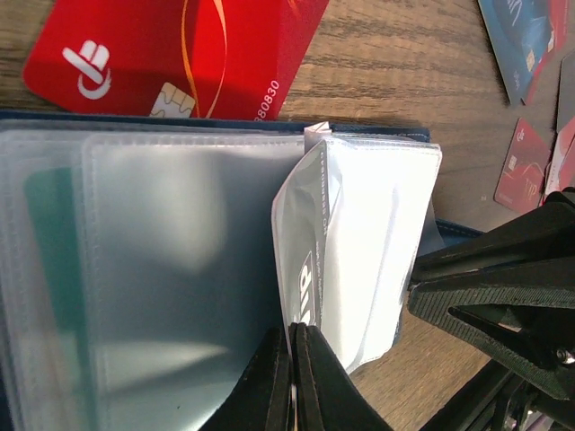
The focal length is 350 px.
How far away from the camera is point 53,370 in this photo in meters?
0.074

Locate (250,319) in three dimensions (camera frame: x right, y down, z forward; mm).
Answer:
(-12, 30, 105)

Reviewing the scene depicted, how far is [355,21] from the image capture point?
11.2 centimetres

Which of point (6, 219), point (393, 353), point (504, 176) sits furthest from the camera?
point (504, 176)

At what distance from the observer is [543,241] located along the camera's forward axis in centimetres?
14.6

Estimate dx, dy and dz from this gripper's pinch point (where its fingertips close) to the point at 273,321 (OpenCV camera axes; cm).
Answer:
(-0.6, -0.2, 1.7)

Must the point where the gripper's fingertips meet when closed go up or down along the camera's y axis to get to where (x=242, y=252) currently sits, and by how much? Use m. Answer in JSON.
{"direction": "up", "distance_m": 0.025}

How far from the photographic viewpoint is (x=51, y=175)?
0.065 meters

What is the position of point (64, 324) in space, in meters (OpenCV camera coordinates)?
(-0.048, 0.022, 0.073)

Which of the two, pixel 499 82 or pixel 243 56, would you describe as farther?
pixel 499 82

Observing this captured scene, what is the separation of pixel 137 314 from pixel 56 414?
0.025 m

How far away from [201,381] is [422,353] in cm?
15.4

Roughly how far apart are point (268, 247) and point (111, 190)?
1.79 inches

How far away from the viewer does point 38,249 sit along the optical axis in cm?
6.7

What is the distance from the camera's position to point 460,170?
18.2 cm

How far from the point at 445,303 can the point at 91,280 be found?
12.7 cm

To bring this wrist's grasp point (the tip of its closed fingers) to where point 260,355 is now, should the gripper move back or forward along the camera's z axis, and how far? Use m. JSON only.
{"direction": "back", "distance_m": 0.021}

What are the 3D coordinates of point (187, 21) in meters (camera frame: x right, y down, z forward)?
(-0.023, -0.044, 0.079)

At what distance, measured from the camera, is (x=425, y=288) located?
143 millimetres

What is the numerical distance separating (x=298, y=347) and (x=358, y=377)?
0.104 meters

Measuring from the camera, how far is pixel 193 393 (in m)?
0.098

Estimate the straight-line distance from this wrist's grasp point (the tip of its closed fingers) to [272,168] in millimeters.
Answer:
49

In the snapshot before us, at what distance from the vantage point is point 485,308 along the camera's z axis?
0.168m

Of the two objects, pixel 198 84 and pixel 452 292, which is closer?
pixel 198 84

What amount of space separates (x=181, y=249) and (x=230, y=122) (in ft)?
0.111

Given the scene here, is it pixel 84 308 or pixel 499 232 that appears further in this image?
pixel 499 232

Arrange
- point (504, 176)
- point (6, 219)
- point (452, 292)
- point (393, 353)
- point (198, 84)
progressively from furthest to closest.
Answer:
point (504, 176) → point (393, 353) → point (452, 292) → point (198, 84) → point (6, 219)
